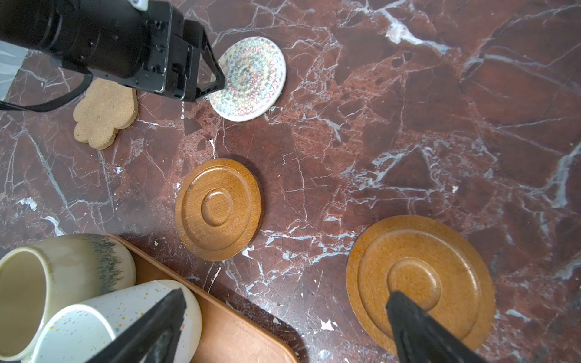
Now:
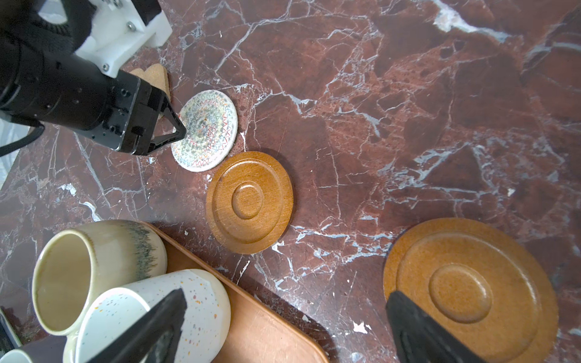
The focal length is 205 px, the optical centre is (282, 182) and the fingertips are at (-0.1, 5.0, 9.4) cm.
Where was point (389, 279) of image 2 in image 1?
[351, 276]
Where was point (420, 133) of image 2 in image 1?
[377, 137]
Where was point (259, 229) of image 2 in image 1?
[228, 235]
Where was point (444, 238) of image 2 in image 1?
[399, 234]
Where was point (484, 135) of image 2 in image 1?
[432, 138]
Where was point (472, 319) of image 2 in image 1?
[425, 308]
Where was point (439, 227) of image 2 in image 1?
[394, 224]
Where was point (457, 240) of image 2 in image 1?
[410, 235]
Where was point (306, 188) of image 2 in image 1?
[274, 192]
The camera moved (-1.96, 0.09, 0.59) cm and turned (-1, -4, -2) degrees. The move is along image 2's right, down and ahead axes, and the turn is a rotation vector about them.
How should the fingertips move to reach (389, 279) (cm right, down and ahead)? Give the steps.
Same point in image 1: (351, 276)
Lens distortion: small
Corrected for the turn = (351, 276) rotated by (1, 4, 2) degrees = (363, 277)
Parallax in x = 363 - 389 = -26 px
Pixels from centre = 363 - 282 = 81 px
Depth = (focal length * move right - pixels from centre * move ahead) / parallax = (205 * (-1.96) - 81 * 0.59) / (-26) = (-401.8 - 47.79) / (-26) = -449.59 / (-26) = 17.3 cm
Right of the camera ≈ 9.1 cm
Down from the camera ≈ 7.6 cm
From the fingertips = (right, down, depth) - fingertips = (9.1, 7.6, 17.3) - (-0.1, 5.0, 9.4) = (9.2, 2.6, 7.9) cm
Between the fingers? no
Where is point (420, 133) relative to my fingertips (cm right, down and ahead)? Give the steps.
Same point in image 1: (377, 137)
Lens distortion: small
Corrected for the turn = (377, 137) rotated by (1, 4, 2) degrees = (397, 135)
Parallax in x = 397 - 420 = -23 px
Pixels from centre = 397 - 282 = 115 px
Depth = (focal length * move right - pixels from centre * move ahead) / parallax = (205 * (-1.96) - 115 * 0.59) / (-23) = (-401.8 - 67.85) / (-23) = -469.65 / (-23) = 20.4 cm
Right of the camera ≈ 13.8 cm
Down from the camera ≈ -4.6 cm
From the fingertips = (right, down, depth) - fingertips = (13.8, -4.6, 20.4) - (-0.1, 5.0, 9.4) = (13.9, -9.6, 11.0) cm
Between the fingers? no
